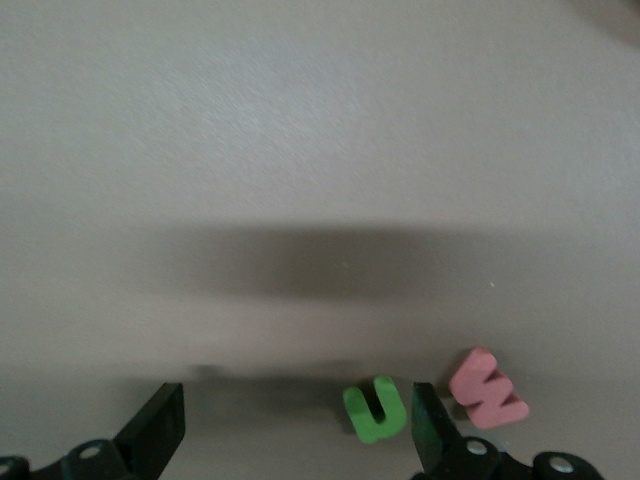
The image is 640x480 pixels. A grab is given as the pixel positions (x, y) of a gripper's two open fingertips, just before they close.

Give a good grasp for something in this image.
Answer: [[439, 420], [525, 361]]

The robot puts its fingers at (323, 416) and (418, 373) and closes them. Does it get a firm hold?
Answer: Yes

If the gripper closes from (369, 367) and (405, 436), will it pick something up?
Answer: Yes

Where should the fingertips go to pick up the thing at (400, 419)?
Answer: [[327, 425], [424, 389]]

